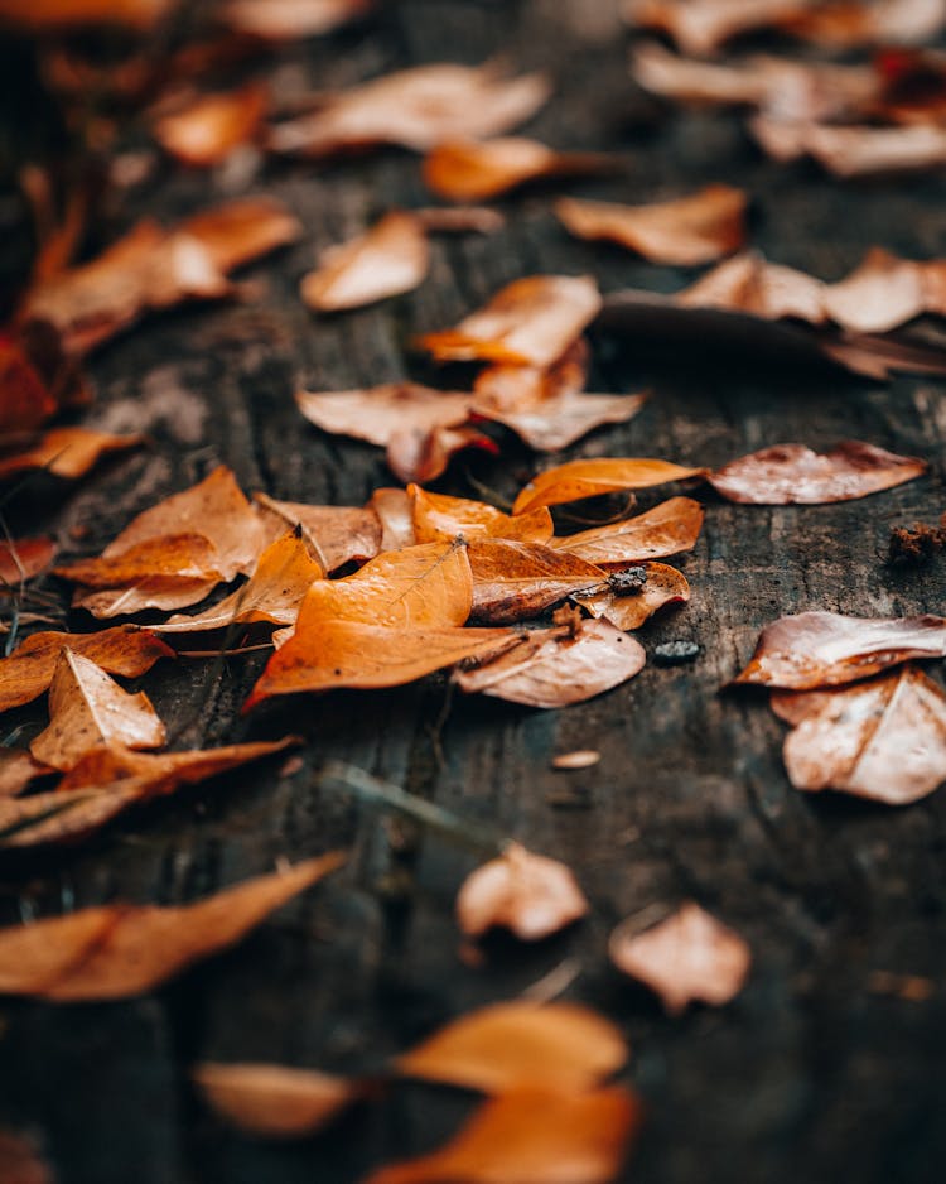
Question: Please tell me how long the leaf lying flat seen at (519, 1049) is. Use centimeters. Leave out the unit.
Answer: 3.8

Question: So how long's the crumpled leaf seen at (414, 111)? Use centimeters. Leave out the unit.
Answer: 9.4

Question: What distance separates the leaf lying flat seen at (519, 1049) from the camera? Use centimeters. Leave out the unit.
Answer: 26.7

